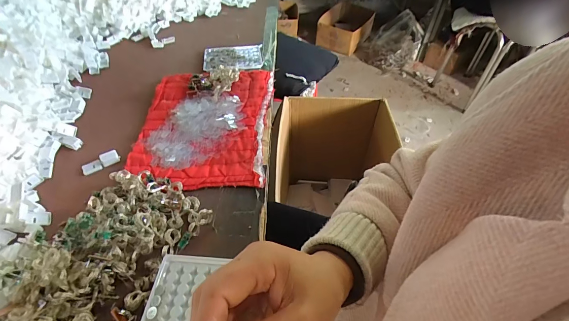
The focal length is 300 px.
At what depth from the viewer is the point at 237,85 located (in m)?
0.619

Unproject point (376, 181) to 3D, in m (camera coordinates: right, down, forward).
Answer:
(0.106, 0.024, 0.345)

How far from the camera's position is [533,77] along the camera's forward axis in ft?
0.631

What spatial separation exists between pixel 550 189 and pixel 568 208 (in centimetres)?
4.7

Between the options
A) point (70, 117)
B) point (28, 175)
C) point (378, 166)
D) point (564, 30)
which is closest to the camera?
point (378, 166)

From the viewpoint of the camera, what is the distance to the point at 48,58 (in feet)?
2.040

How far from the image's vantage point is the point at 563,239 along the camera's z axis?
14.5 cm

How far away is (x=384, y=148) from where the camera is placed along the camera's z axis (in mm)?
1111

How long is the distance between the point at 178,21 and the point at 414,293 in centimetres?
89.8

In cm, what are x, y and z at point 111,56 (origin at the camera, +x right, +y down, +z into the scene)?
(-42.9, -25.7, 74.0)

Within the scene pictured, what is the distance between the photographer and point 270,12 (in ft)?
2.930

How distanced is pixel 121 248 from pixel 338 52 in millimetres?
2054

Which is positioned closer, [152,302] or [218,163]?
[152,302]

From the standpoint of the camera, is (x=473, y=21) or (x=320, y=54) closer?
(x=320, y=54)

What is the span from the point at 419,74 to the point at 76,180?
198.0 centimetres

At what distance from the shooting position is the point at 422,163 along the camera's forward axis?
328 mm

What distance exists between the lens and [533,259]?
0.152m

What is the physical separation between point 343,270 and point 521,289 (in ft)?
0.374

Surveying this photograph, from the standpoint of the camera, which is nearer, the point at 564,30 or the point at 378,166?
the point at 378,166

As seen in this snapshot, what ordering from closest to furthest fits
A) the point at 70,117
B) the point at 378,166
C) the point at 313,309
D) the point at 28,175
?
1. the point at 313,309
2. the point at 378,166
3. the point at 28,175
4. the point at 70,117

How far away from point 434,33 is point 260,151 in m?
1.898

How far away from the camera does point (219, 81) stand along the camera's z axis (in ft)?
1.955

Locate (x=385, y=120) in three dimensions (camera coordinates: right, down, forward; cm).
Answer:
(33.2, -13.1, 98.8)
